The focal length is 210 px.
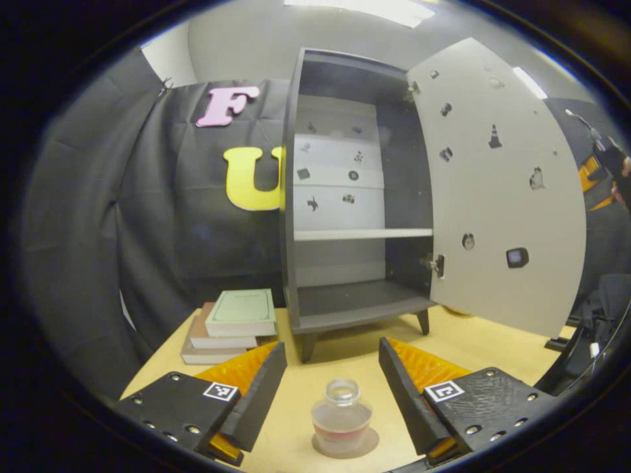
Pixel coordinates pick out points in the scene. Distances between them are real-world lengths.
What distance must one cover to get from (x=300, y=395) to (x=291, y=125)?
623 millimetres

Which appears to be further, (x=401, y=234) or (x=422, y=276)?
(x=422, y=276)

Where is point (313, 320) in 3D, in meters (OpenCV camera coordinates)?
(-0.008, 0.210, 0.429)

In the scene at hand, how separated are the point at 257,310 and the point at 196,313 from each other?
0.382 metres

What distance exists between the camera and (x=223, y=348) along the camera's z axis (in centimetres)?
42.1

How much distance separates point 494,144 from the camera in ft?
0.836

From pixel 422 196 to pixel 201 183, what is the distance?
82.3cm

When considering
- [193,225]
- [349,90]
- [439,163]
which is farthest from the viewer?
[193,225]

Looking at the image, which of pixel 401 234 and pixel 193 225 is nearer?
pixel 401 234

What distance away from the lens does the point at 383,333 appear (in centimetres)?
54.3

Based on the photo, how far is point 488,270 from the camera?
30.3 cm

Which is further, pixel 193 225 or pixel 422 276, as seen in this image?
pixel 193 225

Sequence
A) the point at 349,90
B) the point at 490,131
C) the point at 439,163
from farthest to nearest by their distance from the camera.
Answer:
the point at 349,90 → the point at 439,163 → the point at 490,131

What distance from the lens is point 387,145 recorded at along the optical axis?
67.8 centimetres

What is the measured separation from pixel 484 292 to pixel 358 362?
1.127 feet

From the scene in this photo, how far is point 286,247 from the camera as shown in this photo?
39.5cm

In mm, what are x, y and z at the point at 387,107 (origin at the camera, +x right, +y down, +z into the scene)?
(265, -571, 630)

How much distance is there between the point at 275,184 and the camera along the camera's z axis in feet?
2.746

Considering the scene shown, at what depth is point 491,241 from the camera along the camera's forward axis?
300 mm

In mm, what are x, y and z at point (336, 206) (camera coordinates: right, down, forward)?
(73, -117, 714)

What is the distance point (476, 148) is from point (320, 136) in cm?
53.9

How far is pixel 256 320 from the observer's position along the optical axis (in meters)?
0.460

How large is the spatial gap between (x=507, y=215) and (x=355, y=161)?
1.869 feet
